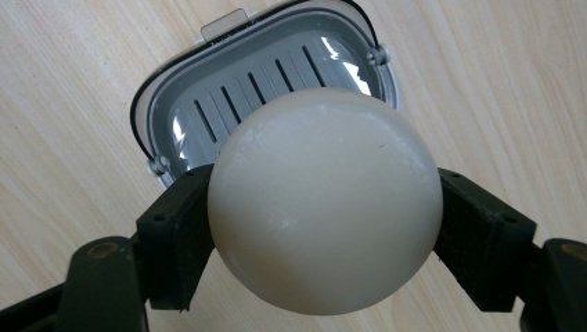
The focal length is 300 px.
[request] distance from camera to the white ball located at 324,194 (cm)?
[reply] 7.5cm.
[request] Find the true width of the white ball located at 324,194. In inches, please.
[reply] 2.4in.
